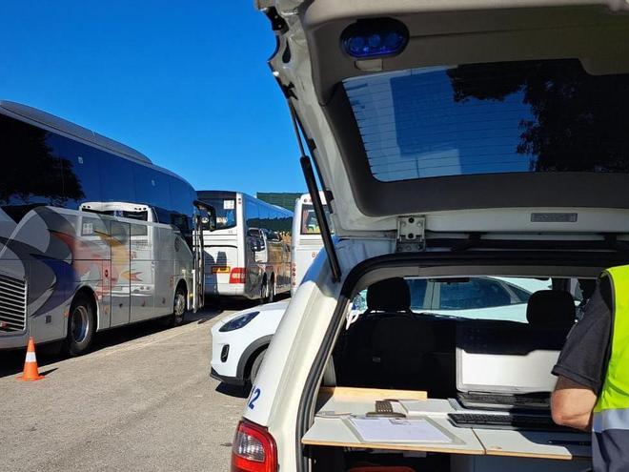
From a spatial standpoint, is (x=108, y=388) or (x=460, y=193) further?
(x=108, y=388)

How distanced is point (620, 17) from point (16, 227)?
839 centimetres

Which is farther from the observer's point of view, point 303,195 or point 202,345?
point 303,195

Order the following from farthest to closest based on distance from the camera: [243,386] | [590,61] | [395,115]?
[243,386] > [395,115] > [590,61]

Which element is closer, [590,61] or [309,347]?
[590,61]

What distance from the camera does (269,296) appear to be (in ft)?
66.3

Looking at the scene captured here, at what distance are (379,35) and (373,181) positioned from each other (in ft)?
3.11

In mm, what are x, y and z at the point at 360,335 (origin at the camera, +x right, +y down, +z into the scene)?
(306, 655, 4061)

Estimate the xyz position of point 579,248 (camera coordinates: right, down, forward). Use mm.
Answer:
(1086, 51, 2494)

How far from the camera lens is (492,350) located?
2909mm

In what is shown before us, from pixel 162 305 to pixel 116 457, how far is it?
28.2 ft

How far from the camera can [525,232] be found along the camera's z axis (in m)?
2.49

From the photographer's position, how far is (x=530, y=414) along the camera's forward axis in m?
2.66

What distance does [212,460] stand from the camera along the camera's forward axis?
5.00m

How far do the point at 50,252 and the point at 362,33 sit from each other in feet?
28.2

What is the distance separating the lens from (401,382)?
3598 millimetres

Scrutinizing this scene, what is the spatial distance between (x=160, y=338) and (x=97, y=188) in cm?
339

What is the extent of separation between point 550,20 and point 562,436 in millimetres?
1682

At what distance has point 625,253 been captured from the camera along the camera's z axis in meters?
2.42

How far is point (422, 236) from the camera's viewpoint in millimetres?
2509

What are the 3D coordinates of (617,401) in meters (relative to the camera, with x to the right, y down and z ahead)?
(0.80, 0.44, 1.60)

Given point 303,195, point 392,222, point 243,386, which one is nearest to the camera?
point 392,222

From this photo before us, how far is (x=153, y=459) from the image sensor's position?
16.4 feet
